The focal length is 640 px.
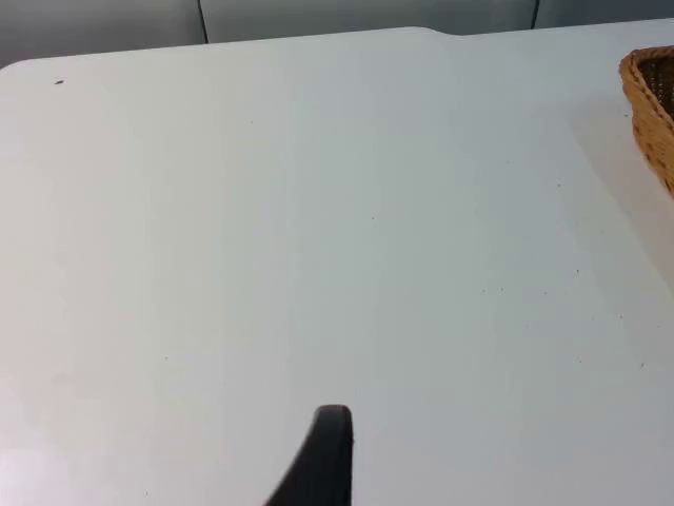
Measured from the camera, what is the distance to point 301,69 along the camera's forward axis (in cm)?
71.2

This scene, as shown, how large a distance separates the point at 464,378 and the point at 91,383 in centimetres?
26.2

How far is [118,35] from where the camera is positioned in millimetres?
801

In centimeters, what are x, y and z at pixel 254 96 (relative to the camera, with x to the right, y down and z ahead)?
(-9.1, -17.7, 68.2)

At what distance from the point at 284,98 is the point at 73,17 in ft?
1.007

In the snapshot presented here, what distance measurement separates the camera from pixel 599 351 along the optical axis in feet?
1.520

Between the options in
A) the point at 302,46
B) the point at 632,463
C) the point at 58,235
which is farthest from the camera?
the point at 302,46

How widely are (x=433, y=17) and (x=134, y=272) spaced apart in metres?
0.503

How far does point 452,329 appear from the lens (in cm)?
48.0

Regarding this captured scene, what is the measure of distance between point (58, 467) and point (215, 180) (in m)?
0.281

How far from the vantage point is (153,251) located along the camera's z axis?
53.9cm

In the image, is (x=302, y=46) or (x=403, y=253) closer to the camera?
(x=403, y=253)

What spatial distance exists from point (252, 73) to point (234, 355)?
366 millimetres

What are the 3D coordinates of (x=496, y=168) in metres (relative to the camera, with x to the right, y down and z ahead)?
(0.143, -0.089, 0.594)

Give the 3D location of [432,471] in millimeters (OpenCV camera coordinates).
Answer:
(58, 130, 409)

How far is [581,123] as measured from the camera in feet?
2.073

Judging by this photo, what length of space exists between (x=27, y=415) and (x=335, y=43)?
0.510 metres

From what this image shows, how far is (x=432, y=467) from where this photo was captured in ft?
1.348

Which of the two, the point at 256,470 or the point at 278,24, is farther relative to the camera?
the point at 278,24

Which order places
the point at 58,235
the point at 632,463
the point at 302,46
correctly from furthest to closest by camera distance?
the point at 302,46
the point at 58,235
the point at 632,463

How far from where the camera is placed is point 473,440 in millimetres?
422

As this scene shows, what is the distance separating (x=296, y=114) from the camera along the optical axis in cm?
65.9
